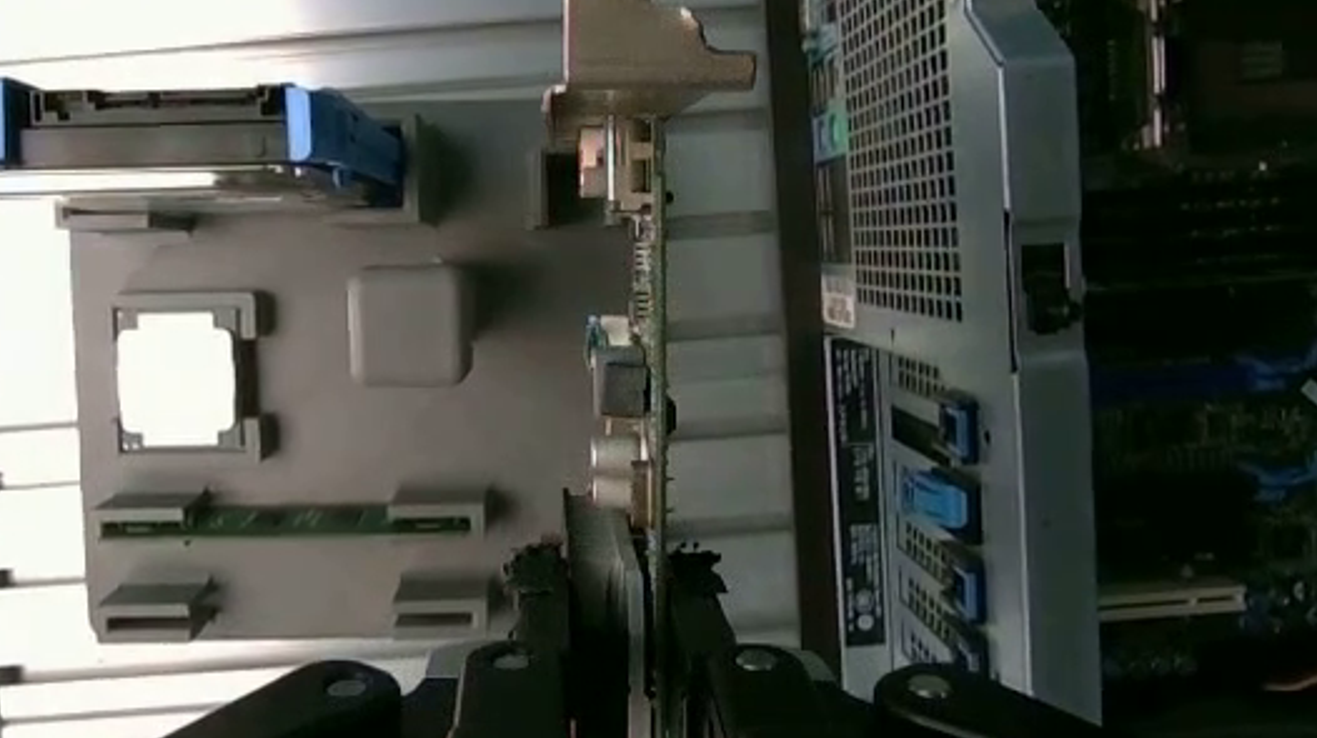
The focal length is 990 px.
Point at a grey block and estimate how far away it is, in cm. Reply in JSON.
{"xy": [406, 308], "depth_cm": 23.9}
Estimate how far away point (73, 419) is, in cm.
38.8
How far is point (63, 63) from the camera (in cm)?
38.1
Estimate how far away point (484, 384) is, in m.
0.382
